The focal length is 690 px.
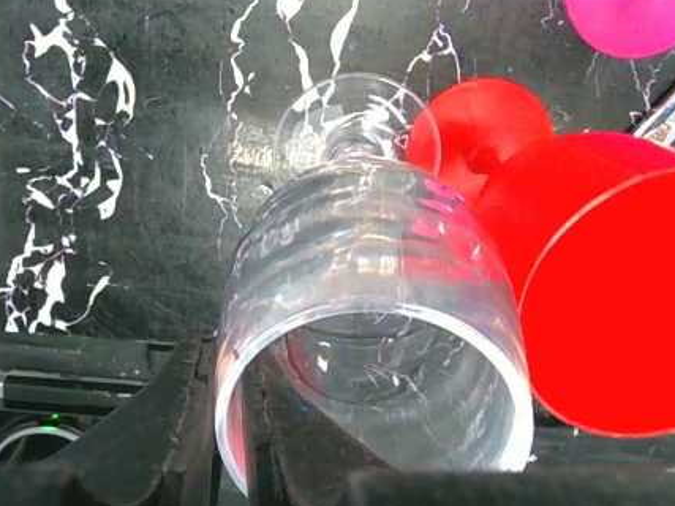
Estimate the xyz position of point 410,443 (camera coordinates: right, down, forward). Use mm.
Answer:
(15, 41, 149)

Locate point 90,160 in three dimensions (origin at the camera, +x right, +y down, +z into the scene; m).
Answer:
(-0.121, -0.045, 0.322)

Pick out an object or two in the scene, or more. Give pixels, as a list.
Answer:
- red glass (655, 293)

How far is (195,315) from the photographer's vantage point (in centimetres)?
36.3

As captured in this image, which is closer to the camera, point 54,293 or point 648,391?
point 648,391

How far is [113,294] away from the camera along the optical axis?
0.351 metres

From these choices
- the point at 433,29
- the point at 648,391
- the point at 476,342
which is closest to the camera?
the point at 476,342

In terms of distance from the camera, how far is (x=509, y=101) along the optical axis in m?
0.343

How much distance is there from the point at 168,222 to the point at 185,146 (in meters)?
0.040

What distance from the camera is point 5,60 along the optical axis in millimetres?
299

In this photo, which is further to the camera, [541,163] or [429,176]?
[541,163]

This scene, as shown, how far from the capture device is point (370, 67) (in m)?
0.328

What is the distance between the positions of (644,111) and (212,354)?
301 mm

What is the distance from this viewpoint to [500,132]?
345mm

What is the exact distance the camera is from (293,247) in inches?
5.38

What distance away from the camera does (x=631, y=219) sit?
0.195 metres

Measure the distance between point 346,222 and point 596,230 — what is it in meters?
0.085
